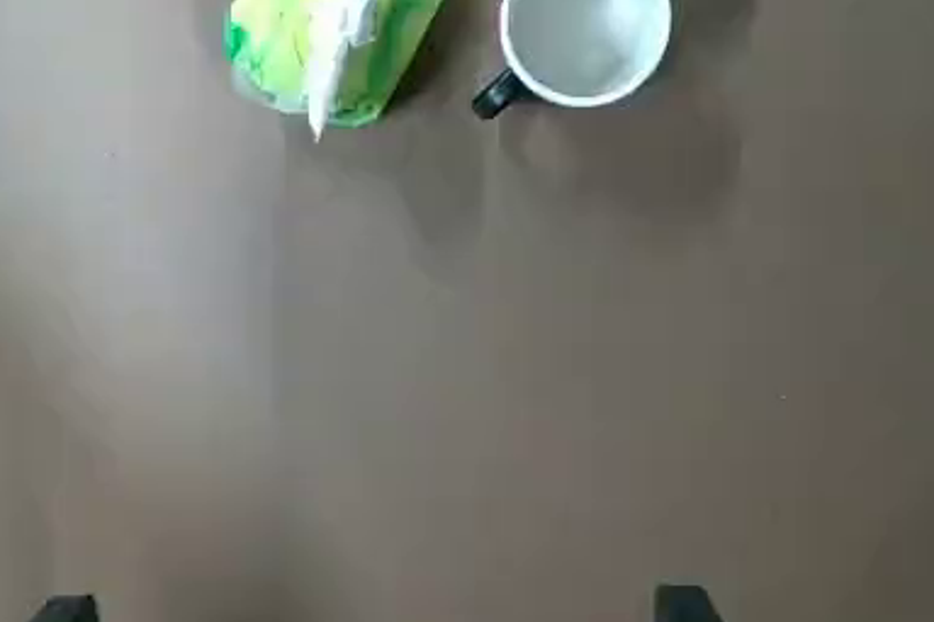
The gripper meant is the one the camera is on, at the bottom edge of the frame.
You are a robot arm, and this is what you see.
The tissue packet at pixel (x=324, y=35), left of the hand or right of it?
left
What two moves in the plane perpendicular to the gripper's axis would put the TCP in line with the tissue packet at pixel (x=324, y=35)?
left: 2.2 in / up: 5.6 in
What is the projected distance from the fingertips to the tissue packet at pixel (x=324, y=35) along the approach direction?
about 15.3 in
